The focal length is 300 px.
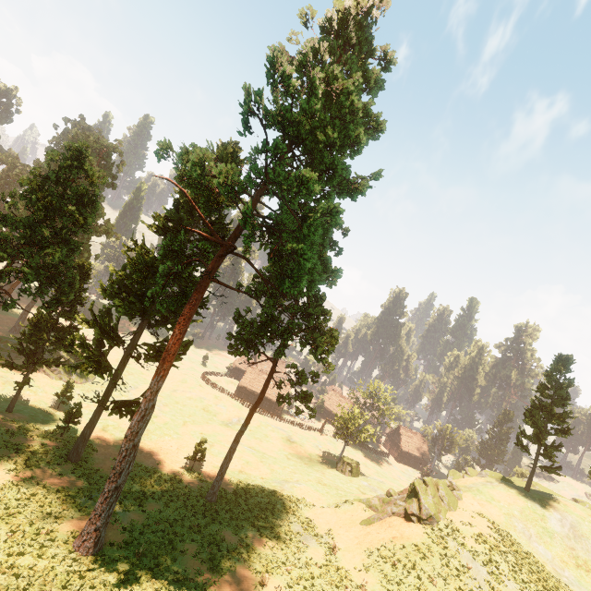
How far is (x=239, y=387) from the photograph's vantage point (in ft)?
241

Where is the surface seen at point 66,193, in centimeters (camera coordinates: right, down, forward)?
(-1764, -785, 2272)

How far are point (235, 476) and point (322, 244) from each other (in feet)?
96.4

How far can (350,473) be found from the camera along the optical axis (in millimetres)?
46656

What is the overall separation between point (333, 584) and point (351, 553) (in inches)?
184

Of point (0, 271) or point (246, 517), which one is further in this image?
point (246, 517)

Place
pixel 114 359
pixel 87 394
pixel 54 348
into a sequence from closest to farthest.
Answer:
pixel 54 348 → pixel 87 394 → pixel 114 359

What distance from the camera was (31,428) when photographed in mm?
28344

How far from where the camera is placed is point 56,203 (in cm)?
2244

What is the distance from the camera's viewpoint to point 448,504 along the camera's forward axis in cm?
2809

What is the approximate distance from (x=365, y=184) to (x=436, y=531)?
28.4 meters

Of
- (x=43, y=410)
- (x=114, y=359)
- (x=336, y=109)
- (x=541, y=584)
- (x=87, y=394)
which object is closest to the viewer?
(x=336, y=109)

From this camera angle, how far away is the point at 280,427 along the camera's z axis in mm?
60719

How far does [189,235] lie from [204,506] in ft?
81.9

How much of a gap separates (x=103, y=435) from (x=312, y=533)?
24.7m

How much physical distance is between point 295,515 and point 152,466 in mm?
15299

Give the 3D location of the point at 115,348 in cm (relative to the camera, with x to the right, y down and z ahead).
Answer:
(-3881, 1147, 6384)

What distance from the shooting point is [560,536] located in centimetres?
2839

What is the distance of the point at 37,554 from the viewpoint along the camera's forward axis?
16.0m

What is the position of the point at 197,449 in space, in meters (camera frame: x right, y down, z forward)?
(-10.76, 16.83, 32.34)

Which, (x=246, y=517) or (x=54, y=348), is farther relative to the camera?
(x=54, y=348)

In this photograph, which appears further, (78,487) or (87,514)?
(78,487)

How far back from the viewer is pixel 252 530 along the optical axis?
976 inches
